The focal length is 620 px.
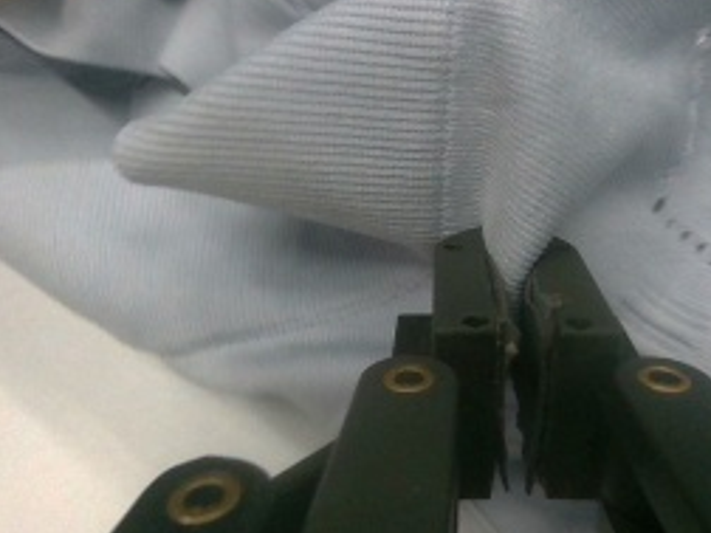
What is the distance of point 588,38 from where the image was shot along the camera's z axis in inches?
3.73

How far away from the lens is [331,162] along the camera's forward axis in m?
0.109

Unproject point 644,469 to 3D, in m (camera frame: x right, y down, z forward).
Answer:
(0.029, 0.021, 0.059)

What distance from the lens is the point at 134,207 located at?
0.190 metres

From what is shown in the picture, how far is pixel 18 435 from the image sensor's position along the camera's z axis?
0.175 metres

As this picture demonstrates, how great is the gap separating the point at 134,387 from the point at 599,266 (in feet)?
0.432

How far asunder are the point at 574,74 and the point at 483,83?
15mm

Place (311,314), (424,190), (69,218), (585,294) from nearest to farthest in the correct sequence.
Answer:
(585,294) < (424,190) < (311,314) < (69,218)

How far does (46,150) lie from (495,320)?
179 mm

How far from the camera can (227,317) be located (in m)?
0.165

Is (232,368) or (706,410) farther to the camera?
(232,368)

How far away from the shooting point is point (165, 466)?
16.9cm

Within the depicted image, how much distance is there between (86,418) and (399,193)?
0.386 feet

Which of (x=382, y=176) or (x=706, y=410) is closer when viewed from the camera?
(x=706, y=410)

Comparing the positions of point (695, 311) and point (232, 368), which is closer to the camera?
point (695, 311)

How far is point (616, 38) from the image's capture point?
0.099 m

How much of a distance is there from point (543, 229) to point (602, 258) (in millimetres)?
28

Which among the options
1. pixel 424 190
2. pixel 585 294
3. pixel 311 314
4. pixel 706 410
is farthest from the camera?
pixel 311 314

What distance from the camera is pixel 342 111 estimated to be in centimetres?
10.3

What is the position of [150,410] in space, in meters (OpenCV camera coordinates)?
(-0.055, 0.039, 0.178)

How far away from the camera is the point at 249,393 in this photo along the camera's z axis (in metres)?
0.180

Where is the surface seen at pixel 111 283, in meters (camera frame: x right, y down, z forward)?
(-0.067, 0.005, 0.182)
